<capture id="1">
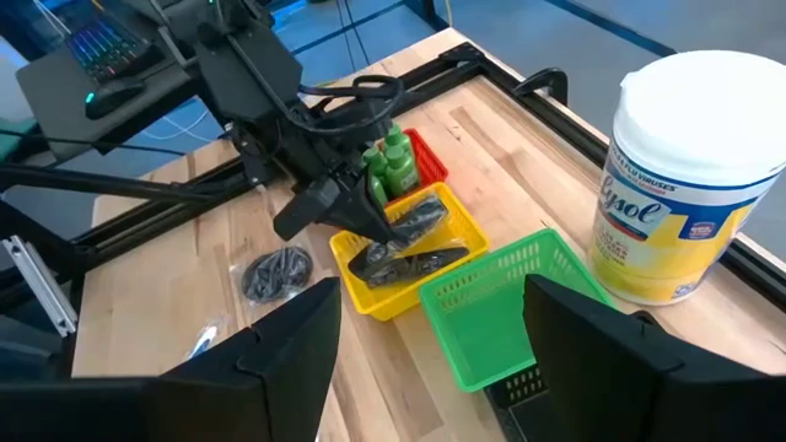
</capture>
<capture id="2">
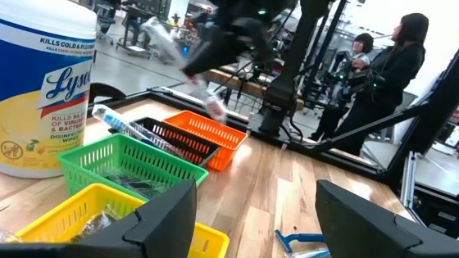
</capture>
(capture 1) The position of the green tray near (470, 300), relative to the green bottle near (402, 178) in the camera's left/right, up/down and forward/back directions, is 75 mm to the right, 138 mm down and 50 mm back.
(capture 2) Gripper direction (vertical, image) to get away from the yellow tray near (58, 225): up.
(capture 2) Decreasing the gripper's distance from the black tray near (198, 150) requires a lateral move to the left.
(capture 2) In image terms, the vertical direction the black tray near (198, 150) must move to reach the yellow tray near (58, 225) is down.
